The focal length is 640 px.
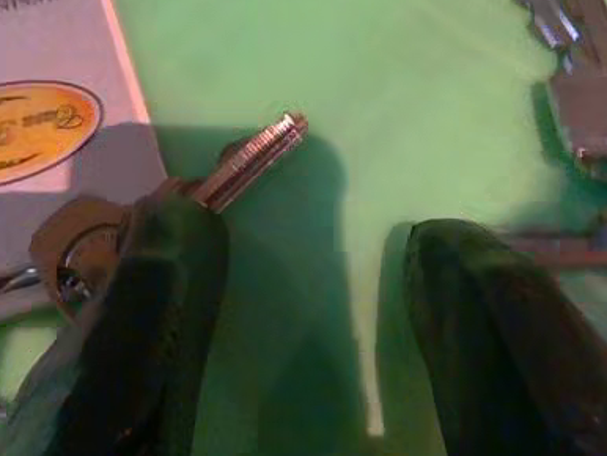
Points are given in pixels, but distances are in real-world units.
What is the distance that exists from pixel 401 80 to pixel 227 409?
0.068 m

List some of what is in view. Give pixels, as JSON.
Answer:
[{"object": "tagged key ring", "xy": [69, 255]}]

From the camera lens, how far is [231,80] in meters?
0.119

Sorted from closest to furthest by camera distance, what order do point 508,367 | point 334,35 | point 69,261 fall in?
point 508,367
point 69,261
point 334,35

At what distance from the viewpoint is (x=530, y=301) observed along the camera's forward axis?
7.3cm

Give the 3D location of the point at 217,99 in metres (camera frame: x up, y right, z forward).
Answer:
(0.024, -0.016, 0.118)

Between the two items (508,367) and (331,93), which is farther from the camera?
(331,93)

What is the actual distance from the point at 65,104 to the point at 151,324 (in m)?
0.063

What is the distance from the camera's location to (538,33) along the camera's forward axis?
0.127 metres

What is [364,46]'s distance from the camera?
0.403ft

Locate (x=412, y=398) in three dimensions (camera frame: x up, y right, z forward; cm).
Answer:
(-2.7, 1.7, 10.4)

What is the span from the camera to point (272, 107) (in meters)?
0.118

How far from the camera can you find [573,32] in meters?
0.124

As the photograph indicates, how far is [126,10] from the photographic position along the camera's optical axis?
122mm

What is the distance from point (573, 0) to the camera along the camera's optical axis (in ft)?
0.418

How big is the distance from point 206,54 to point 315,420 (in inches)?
2.73

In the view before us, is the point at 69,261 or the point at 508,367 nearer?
the point at 508,367

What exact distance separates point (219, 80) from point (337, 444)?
0.067m
